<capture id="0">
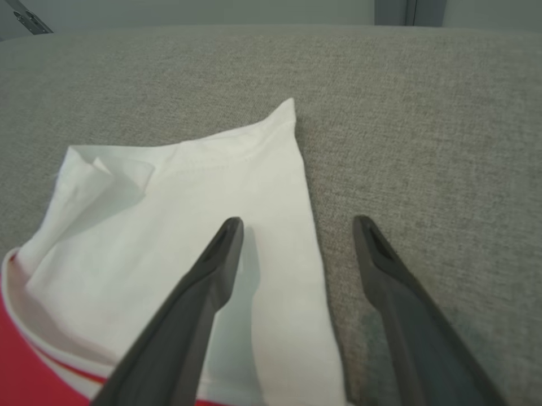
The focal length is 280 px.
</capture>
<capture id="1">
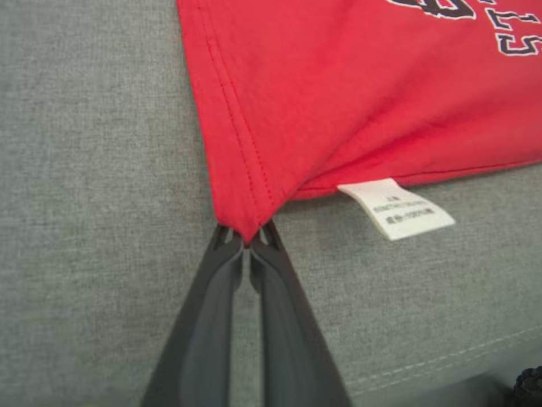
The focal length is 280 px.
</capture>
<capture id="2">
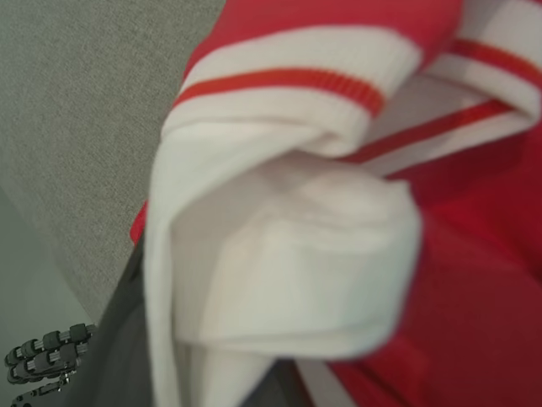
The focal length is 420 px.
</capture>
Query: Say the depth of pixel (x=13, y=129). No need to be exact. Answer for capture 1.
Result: 0.10 m
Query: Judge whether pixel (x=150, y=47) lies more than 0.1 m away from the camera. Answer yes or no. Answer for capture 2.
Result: yes
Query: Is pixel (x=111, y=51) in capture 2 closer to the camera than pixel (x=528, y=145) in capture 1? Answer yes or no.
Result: no
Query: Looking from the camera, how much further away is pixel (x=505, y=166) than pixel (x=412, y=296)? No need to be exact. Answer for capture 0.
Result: 0.03 m
